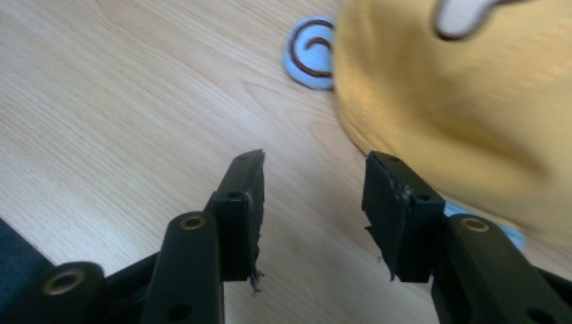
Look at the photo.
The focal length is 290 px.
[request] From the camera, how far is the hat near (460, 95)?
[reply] It's roughly 4.2 inches from the lens.
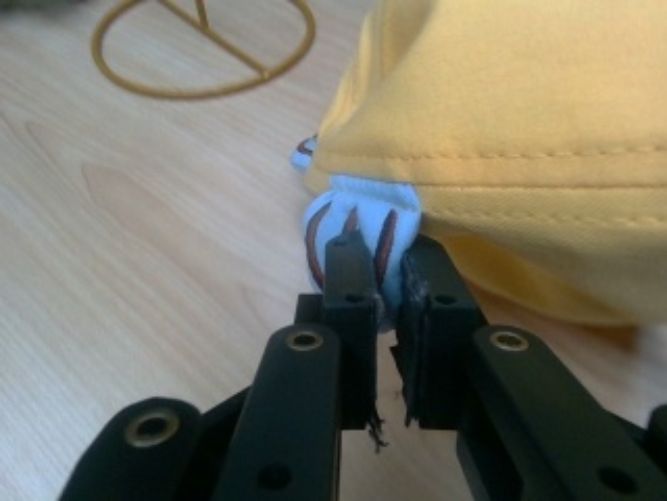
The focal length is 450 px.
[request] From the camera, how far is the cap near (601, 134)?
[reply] It's roughly 3.2 inches from the lens.
